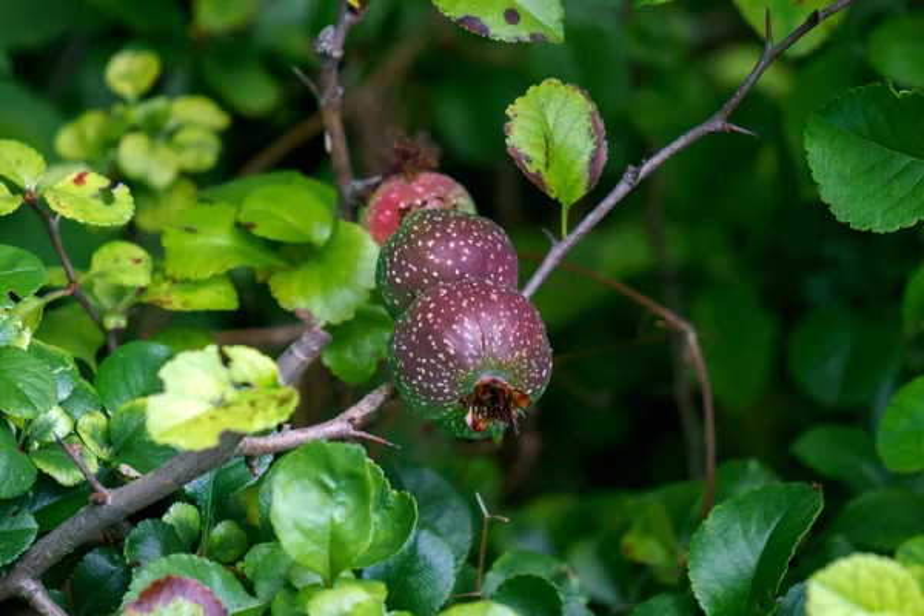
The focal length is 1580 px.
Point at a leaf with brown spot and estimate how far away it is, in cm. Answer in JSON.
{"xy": [558, 140], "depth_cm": 40.5}
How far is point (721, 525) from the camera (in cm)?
39.5
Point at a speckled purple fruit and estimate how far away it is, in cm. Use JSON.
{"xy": [470, 358], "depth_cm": 36.9}
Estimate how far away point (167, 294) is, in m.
0.447
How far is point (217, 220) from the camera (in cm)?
46.0
